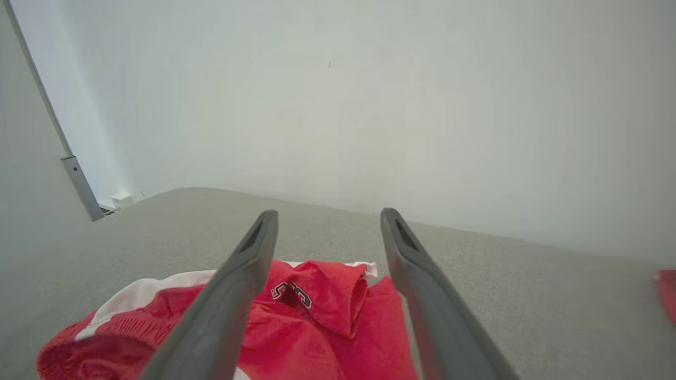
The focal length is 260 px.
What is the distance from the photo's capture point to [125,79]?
0.81m

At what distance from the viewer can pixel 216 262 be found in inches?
13.23

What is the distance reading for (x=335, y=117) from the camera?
56.4cm

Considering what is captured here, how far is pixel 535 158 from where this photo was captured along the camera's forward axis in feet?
1.45

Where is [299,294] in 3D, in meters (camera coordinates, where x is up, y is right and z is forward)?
(-0.069, -0.032, 0.212)

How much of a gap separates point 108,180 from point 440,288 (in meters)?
1.41

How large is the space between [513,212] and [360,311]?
1.421 ft

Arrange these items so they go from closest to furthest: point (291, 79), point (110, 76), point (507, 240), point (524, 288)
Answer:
point (524, 288)
point (507, 240)
point (291, 79)
point (110, 76)

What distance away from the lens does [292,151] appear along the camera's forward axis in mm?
644

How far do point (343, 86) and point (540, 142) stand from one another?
37.3cm

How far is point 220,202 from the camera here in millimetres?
535

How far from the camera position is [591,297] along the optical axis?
249 mm

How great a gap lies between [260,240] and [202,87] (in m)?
0.76

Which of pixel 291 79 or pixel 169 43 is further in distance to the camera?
pixel 169 43

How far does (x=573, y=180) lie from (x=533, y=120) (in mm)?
125

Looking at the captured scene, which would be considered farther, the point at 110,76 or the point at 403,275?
the point at 110,76

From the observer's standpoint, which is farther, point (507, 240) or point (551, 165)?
point (551, 165)

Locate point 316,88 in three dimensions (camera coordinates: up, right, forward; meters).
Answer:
(0.262, -0.048, 0.557)

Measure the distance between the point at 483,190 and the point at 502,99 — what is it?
6.42 inches

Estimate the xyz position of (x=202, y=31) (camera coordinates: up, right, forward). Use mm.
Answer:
(438, -333, 622)

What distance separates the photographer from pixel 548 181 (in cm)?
44.5

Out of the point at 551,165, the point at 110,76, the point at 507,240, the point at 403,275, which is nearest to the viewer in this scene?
the point at 403,275

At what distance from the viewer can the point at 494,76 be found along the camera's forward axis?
0.42m
